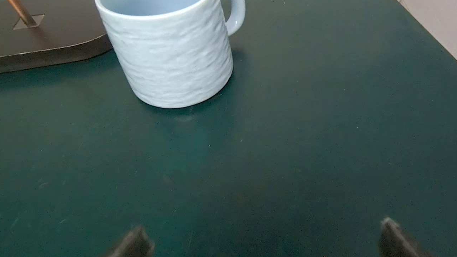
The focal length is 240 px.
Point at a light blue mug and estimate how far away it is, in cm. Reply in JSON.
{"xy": [158, 3], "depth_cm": 22.8}
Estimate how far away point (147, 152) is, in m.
0.199
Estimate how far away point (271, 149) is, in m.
0.202
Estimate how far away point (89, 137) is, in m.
0.206
